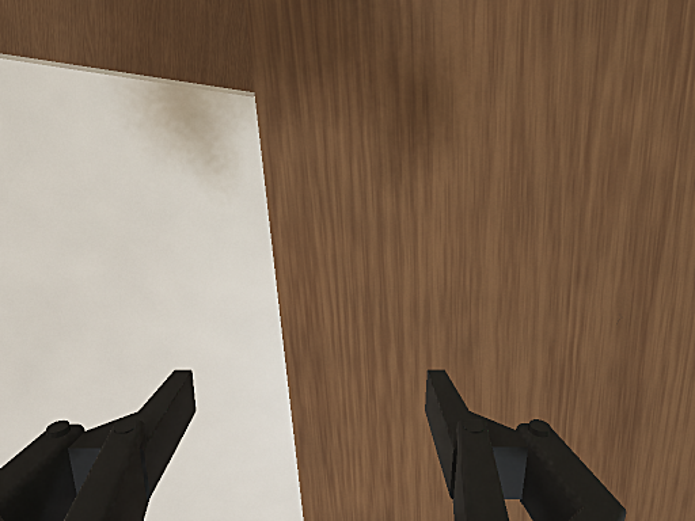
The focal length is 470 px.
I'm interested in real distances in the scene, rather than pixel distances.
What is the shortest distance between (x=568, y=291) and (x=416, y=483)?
0.131m

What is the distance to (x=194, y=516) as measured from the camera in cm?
26.3

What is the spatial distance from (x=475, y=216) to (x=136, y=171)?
155 mm

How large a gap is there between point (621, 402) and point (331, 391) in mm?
149

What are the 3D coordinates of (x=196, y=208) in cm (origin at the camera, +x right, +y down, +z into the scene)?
(-6.9, -2.4, 21.5)

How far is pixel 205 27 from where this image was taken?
3.145 feet

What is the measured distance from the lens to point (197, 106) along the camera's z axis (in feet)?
0.665

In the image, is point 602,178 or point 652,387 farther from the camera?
point 652,387

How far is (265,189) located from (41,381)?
0.154m

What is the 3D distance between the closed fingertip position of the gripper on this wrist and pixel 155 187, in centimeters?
12.7

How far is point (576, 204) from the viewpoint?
0.701ft

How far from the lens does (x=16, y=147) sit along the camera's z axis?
0.680 feet

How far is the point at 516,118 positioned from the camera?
20.3 centimetres

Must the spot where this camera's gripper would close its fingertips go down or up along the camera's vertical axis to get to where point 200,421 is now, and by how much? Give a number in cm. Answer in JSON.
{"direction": "down", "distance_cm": 4.6}

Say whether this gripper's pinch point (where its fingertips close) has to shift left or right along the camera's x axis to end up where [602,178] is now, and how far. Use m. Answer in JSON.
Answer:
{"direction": "right", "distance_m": 0.125}

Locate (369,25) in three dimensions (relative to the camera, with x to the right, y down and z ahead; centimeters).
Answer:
(0.9, -9.7, 19.3)

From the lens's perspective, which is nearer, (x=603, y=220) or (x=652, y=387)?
(x=603, y=220)

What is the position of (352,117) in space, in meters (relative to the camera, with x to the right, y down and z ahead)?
(0.002, -0.062, 0.203)

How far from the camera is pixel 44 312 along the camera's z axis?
229 millimetres

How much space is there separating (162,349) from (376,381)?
0.357 ft

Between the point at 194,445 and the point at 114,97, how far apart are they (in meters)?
0.177

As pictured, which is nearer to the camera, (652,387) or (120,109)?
(120,109)

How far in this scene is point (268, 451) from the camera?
251mm

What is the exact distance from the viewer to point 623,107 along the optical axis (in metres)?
0.202

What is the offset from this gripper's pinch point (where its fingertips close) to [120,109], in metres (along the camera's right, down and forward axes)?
(-0.087, -0.104, 0.064)
